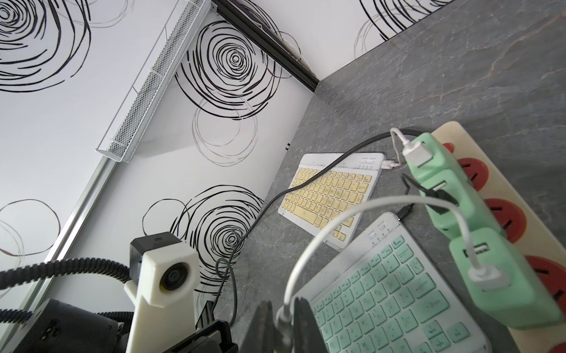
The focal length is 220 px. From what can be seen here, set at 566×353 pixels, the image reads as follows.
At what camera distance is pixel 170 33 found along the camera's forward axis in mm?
567

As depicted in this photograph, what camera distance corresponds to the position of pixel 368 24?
0.509 meters

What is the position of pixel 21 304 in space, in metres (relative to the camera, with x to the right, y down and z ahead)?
(-0.580, 0.265, 0.482)

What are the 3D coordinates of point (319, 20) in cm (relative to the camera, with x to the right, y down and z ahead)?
(9.2, -36.6, 57.4)

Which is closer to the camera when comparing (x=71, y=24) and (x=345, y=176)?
(x=345, y=176)

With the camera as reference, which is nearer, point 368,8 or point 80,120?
point 368,8

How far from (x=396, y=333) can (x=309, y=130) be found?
18.60 inches

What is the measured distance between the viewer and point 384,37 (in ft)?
1.676

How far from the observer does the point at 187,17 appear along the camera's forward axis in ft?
1.912

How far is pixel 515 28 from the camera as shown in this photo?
0.825 feet

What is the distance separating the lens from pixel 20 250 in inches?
19.47

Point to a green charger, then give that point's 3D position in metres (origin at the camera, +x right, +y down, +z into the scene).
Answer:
(502,292), at (0.111, 0.055, 0.111)

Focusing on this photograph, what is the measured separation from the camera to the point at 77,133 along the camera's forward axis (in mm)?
526

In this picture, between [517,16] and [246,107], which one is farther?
[246,107]

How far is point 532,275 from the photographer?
11.7 cm

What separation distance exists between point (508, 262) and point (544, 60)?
0.217 metres

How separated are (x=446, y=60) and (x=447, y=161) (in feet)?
0.749

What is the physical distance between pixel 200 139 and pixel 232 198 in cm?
18.6
